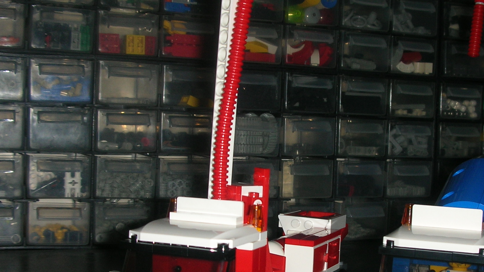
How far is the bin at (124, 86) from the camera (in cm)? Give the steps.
Edge pixels: (97, 83), (157, 83)
Physical size ~ 5.5 cm
Size in pixels = 157 - 97 = 60 px
Focal length ~ 770 px
Depth = focal length * physical size / size in pixels = 770 * 5.5 / 60 = 70.6 cm
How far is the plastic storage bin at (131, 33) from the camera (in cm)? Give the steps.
Edge pixels: (98, 32), (157, 32)
Physical size ~ 6.0 cm
Size in pixels = 157 - 98 = 59 px
Depth = focal length * physical size / size in pixels = 770 * 6.0 / 59 = 78.3 cm
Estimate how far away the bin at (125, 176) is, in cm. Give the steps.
Edge pixels: (94, 176), (155, 176)
Physical size ~ 6.1 cm
Size in pixels = 155 - 94 = 61 px
Depth = focal length * physical size / size in pixels = 770 * 6.1 / 61 = 77.0 cm
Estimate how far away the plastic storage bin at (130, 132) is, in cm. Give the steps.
Edge pixels: (95, 130), (156, 130)
Physical size ~ 5.7 cm
Size in pixels = 156 - 95 = 61 px
Depth = focal length * physical size / size in pixels = 770 * 5.7 / 61 = 72.0 cm
